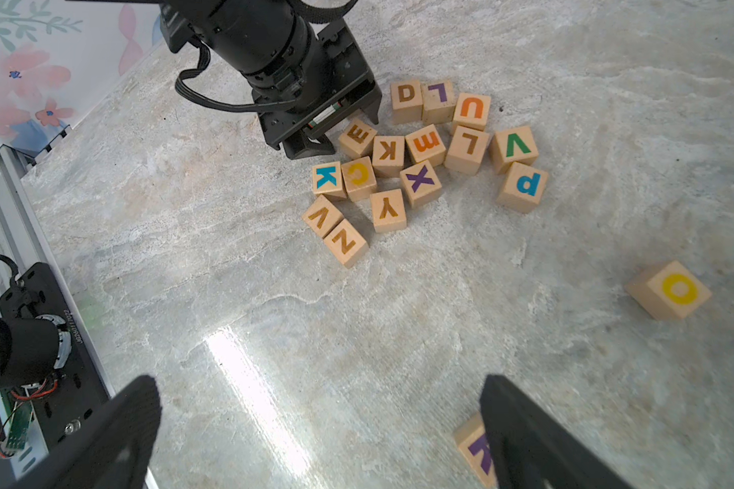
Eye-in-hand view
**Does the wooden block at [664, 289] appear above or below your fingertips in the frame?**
above

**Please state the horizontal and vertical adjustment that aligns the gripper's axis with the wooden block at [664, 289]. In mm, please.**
right by 249 millimetres and down by 78 millimetres

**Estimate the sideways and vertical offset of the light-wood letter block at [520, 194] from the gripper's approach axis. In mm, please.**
right by 165 millimetres and down by 38 millimetres

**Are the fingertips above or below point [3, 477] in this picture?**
above

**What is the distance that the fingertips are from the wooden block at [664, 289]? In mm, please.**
294 millimetres

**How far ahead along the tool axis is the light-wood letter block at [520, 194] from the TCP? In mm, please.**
201 millimetres

